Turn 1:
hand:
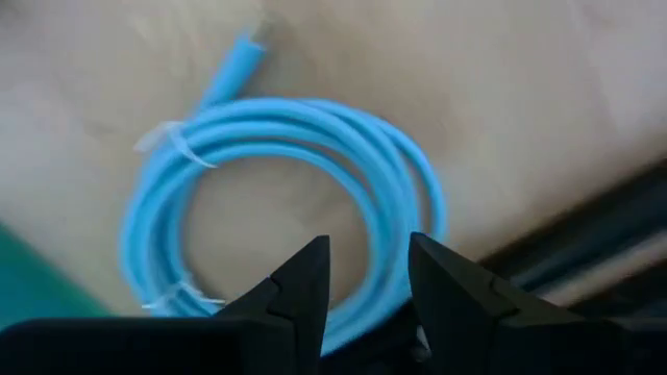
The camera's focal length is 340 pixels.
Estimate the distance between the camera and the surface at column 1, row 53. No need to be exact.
140 mm

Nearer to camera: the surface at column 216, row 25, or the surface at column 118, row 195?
the surface at column 216, row 25

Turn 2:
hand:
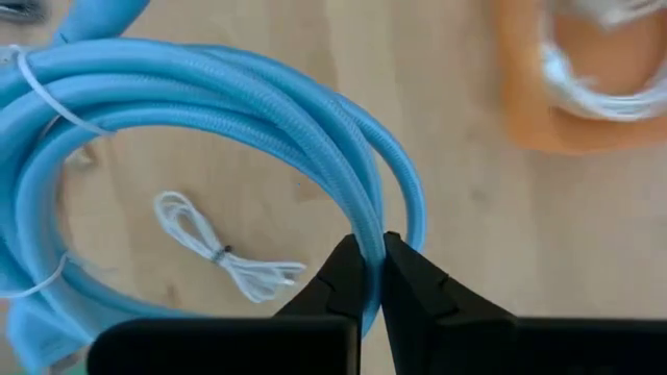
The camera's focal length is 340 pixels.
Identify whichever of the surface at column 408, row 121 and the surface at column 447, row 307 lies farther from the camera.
the surface at column 408, row 121

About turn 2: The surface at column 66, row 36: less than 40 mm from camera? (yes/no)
no

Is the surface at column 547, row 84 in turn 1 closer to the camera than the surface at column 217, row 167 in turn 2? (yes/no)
yes

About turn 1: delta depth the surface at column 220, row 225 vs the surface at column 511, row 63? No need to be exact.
25 mm

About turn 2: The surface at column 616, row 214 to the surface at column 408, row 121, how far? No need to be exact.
190 mm

